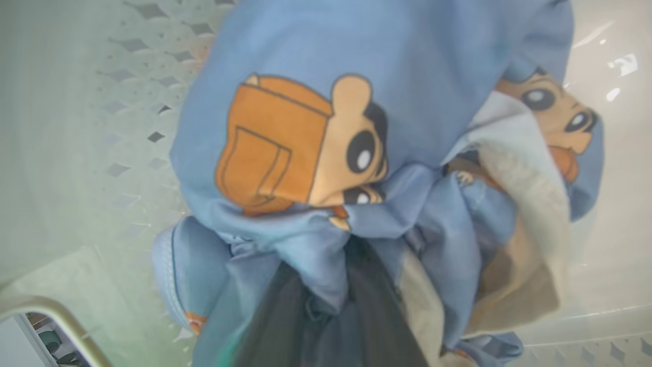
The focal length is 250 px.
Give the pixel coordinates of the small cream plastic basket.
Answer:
[127, 101]

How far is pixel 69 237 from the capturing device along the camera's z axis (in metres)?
0.135

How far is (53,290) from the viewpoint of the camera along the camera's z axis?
0.407ft

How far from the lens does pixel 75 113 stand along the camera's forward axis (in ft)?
0.411

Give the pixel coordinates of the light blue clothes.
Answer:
(306, 61)

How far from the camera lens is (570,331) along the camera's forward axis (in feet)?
0.467

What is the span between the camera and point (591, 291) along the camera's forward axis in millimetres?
134

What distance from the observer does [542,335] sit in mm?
147
